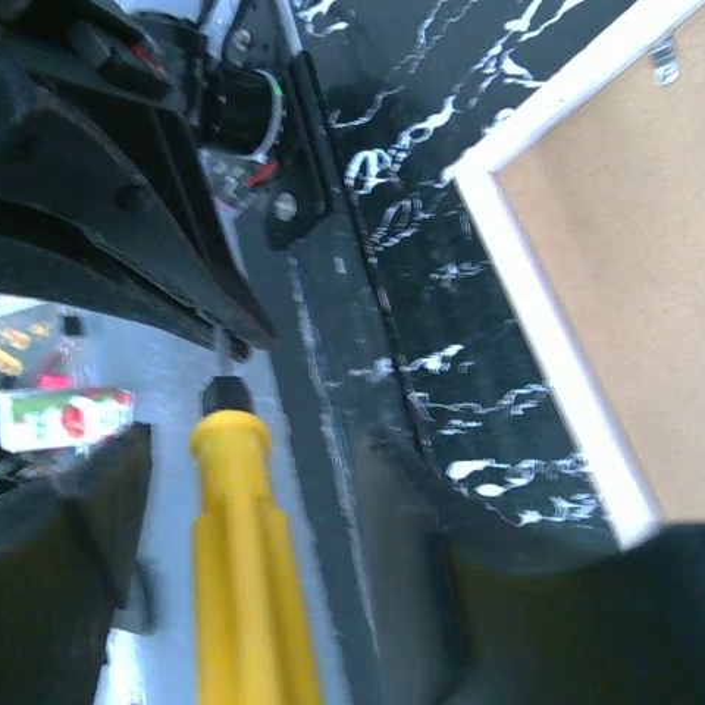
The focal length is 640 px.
Viewing this photo upside down, on which side of the screwdriver at (254,652) does the small metal clip at (666,65) appear: left or right?

left

After exchanging the positions of the small metal clip at (666,65) and the screwdriver at (254,652), would the camera see the screwdriver at (254,652) as the nearer of the two?

no

Suppose one were moved onto the camera's line of sight to the other, both keeping their distances. Which of the small metal clip at (666,65) or the screwdriver at (254,652) would do the blocking?

the screwdriver

Which way would a fan aimed from the small metal clip at (666,65) at the screwdriver at (254,652) push the air, right or left as seen by the camera?

left

